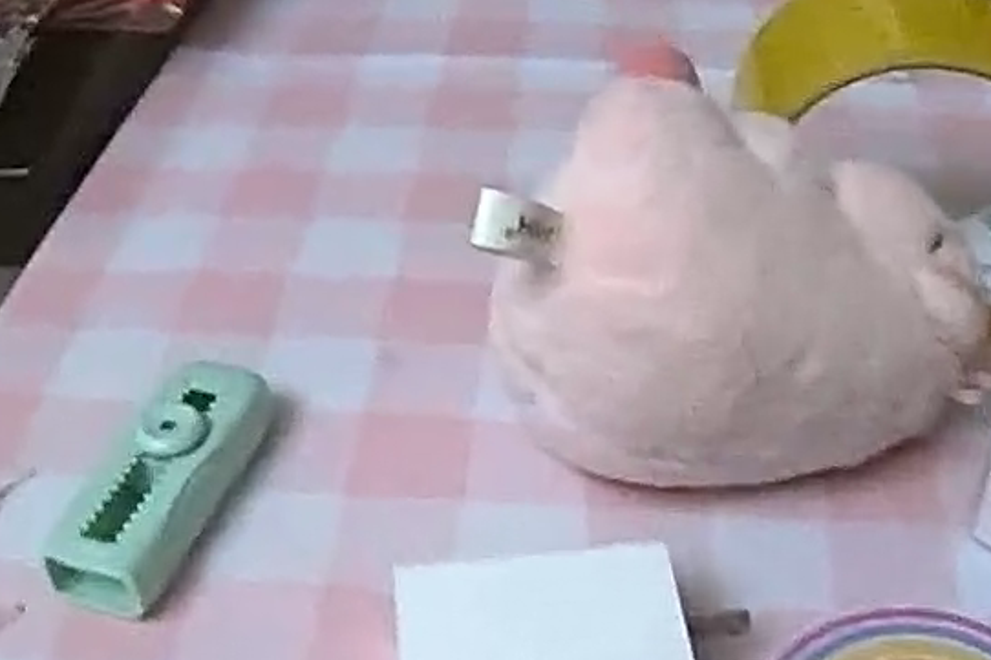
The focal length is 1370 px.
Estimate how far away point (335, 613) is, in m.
0.28
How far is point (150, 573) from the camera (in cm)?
28.1
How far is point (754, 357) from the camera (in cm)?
25.9
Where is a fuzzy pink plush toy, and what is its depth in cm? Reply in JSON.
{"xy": [737, 308], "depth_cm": 25.6}
